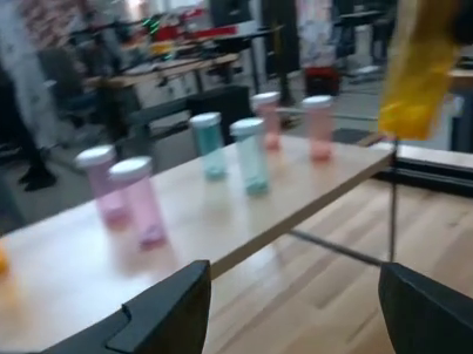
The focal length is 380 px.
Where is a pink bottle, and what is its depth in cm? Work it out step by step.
Position in the image: (130, 170)
Opposite edges: (129, 160), (145, 246)
Apparent size = sqrt((145 - 129)^2 + (246 - 160)^2) = 87 px
Actual size ≈ 6.4 cm
Depth = focal length * actual size / apparent size = 380 * 6.4 / 87 = 28.0 cm
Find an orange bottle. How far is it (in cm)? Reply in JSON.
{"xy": [423, 54], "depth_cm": 13.5}
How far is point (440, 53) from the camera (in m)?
0.133
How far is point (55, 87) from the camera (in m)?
3.685
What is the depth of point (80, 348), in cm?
5.9
